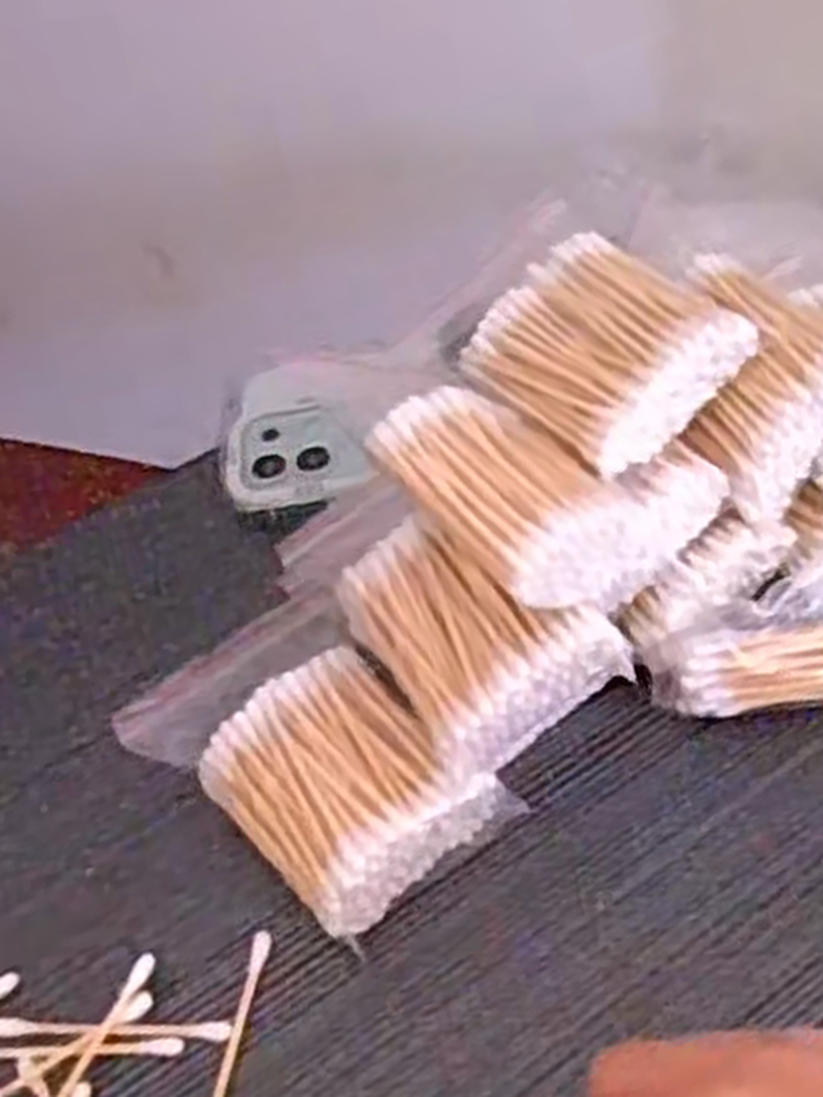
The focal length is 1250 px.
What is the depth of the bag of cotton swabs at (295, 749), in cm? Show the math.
Edges: (215, 646), (432, 879)
Physical size ≈ 9.9 cm
Size in the image = √((432 − 215)² + (879 − 646)²) = 318 px
Distance = focal length × physical size / size in the image = 1250 × 9.9 / 318 = 38.9 cm
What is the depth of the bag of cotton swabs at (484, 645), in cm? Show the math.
Edges: (403, 523), (556, 725)
Physical size ≈ 7.6 cm
Size in the image = √((556 − 403)² + (725 − 523)²) = 253 px
Distance = focal length × physical size / size in the image = 1250 × 7.6 / 253 = 37.5 cm
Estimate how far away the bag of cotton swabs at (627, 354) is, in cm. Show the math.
Edges: (510, 288), (693, 420)
Physical size ≈ 7.1 cm
Size in the image = √((693 − 510)² + (420 − 288)²) = 226 px
Distance = focal length × physical size / size in the image = 1250 × 7.1 / 226 = 39.3 cm
